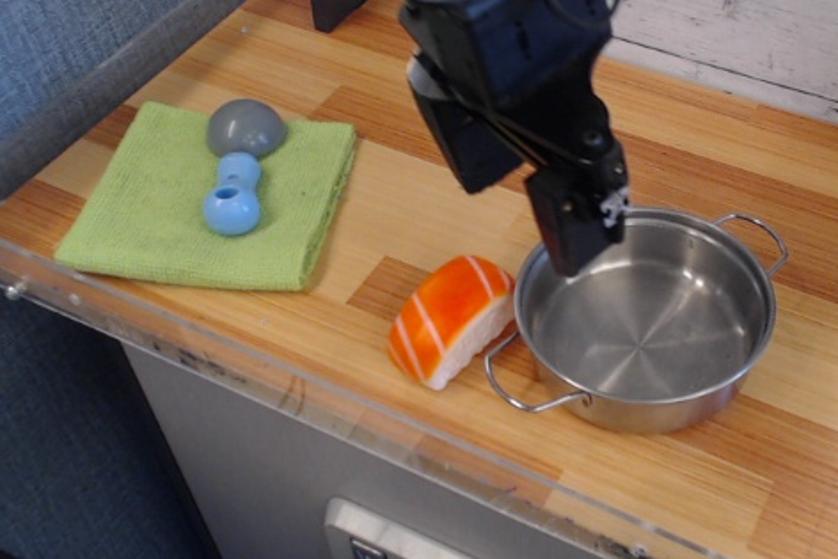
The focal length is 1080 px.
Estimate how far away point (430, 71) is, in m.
0.35
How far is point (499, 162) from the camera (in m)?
0.39
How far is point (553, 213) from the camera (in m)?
0.32
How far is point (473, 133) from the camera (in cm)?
37.0
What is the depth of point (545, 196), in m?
0.31
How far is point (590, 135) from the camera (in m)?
0.30
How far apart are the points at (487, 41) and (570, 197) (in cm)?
5.1
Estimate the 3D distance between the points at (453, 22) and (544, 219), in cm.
6.6
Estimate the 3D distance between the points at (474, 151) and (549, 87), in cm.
6.9
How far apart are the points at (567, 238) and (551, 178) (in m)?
0.02
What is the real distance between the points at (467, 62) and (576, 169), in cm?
4.3
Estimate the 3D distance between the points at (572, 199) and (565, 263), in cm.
3.1
